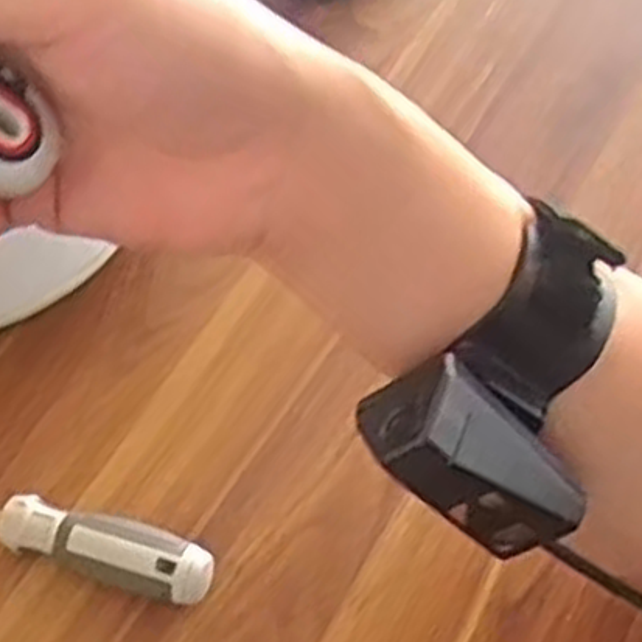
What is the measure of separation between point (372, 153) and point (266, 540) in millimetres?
203

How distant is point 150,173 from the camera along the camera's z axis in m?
0.275

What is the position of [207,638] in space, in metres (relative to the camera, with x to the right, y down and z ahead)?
(-0.045, 0.125, 0.407)

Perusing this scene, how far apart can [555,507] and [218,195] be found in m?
0.131

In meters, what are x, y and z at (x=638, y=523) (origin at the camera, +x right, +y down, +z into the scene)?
(0.102, 0.065, 0.345)

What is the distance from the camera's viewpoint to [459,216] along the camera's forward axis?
302 millimetres

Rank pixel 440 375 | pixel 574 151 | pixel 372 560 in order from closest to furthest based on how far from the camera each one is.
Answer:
pixel 440 375 < pixel 372 560 < pixel 574 151

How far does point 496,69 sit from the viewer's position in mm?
603

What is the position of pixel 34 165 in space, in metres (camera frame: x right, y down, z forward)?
(-0.073, -0.039, 0.272)

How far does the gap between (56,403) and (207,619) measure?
126mm

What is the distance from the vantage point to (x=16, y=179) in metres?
0.272

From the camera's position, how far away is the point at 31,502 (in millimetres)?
419

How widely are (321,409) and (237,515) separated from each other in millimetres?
58

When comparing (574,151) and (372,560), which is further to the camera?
(574,151)

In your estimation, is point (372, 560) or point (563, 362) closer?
point (563, 362)

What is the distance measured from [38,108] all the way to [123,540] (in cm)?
19.2

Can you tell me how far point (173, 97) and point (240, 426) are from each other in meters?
0.224

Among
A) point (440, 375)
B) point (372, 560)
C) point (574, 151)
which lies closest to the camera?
point (440, 375)

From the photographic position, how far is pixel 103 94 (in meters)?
0.257

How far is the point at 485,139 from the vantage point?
1.962ft

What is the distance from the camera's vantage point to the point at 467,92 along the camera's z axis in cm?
60.4

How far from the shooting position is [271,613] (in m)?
0.414

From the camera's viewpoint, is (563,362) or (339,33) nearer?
(563,362)
